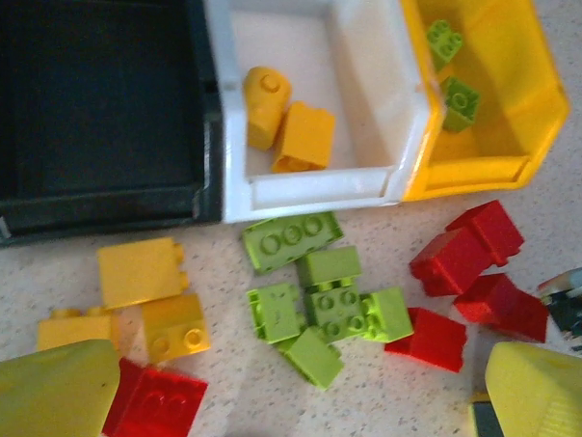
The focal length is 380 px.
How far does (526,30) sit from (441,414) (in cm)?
28.5

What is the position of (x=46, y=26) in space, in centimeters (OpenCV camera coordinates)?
(-15.7, -12.3, 24.2)

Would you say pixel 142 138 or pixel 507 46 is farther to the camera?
pixel 507 46

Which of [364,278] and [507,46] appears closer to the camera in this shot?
[364,278]

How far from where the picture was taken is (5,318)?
20.0 centimetres

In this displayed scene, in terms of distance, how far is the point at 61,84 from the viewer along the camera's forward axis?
0.774 ft

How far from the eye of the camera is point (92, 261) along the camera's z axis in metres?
0.219

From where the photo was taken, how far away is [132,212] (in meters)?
0.199

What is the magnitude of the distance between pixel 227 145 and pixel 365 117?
0.121 metres

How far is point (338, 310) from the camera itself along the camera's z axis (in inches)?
9.26

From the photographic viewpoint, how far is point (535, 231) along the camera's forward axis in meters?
0.325

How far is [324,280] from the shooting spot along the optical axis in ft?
0.737

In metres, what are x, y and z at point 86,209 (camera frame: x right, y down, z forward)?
(-0.103, -0.004, 0.190)

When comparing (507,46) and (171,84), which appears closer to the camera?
(171,84)

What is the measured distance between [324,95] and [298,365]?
0.198 meters

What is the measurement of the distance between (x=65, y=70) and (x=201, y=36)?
0.111 m

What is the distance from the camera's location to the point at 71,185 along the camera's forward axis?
0.733 ft

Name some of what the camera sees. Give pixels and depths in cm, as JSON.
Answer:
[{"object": "white bin", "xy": [316, 190], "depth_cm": 22.9}, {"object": "black bin", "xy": [93, 108], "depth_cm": 23.8}, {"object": "yellow bin", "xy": [527, 117], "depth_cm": 27.8}]
